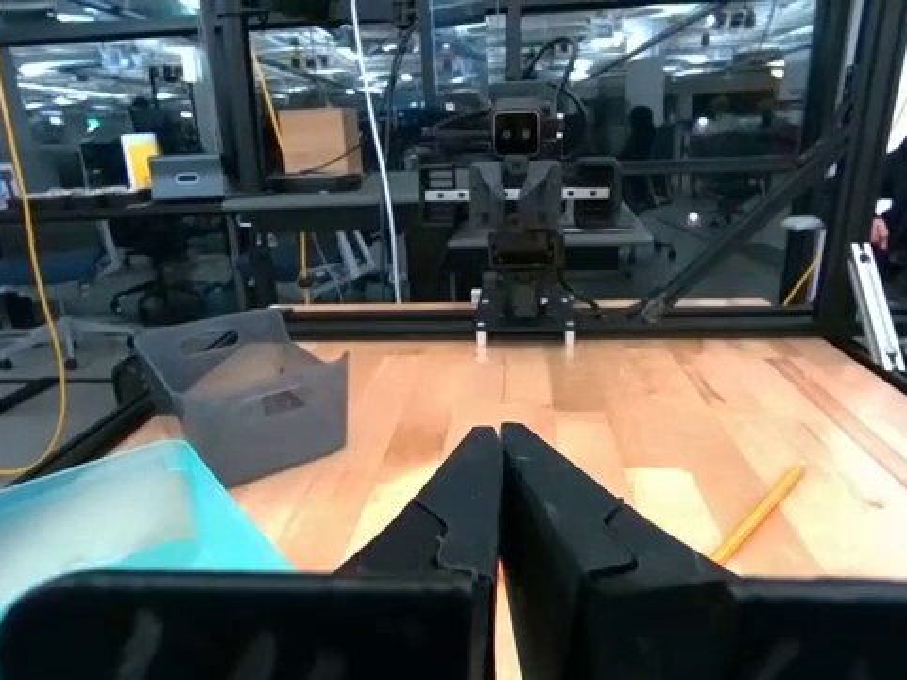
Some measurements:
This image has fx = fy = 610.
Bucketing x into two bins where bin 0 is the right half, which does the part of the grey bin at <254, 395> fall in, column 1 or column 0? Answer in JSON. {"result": "column 1"}
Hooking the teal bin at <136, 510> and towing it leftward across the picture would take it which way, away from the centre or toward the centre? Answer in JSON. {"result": "away from the centre"}
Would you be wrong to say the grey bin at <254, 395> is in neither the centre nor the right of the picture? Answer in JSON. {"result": "no"}
